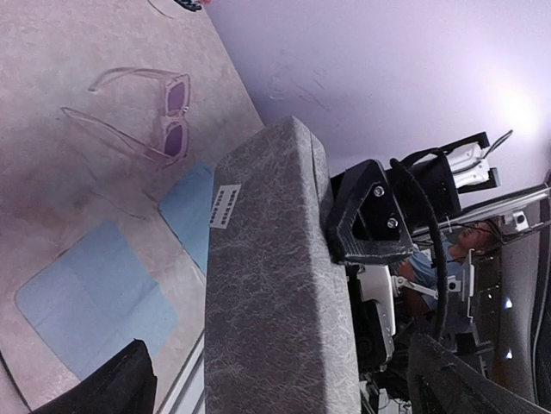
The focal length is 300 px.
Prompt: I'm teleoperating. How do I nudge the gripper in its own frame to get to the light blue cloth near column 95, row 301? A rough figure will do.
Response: The fingertips will meet the light blue cloth near column 95, row 301 after a gripper-frame move of 17 centimeters left, 9 centimeters down and 11 centimeters forward.

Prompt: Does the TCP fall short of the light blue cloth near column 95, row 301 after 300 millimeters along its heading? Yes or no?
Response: no

